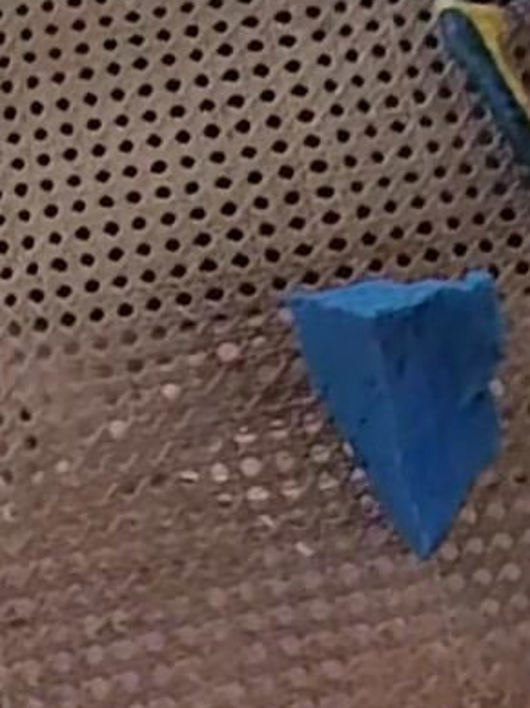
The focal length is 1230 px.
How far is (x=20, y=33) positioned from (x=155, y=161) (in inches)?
3.58

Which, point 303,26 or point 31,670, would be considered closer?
point 31,670

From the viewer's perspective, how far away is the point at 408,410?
46.8 cm

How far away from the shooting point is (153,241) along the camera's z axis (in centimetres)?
52.7

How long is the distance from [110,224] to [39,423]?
0.092m

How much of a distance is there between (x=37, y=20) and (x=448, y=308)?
0.811 feet

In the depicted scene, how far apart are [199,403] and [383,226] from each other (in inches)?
4.38

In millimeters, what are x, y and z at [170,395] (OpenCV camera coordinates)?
(-39, 17, 506)

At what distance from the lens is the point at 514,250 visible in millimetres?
524

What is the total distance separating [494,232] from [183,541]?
187 mm

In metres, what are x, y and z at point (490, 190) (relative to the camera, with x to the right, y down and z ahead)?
(0.098, -0.071, 0.532)

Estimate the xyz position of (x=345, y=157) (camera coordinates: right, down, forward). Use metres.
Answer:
(0.035, -0.086, 0.542)

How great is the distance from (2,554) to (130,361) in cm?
9.4

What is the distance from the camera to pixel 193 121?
549mm

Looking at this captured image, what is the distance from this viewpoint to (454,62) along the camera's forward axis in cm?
54.7

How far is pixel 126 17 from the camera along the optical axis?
566 mm

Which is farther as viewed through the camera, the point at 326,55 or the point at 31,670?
the point at 326,55

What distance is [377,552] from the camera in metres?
0.484

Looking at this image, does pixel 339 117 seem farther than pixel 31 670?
Yes

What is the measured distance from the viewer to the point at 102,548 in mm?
486

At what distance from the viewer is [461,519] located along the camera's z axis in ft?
1.592
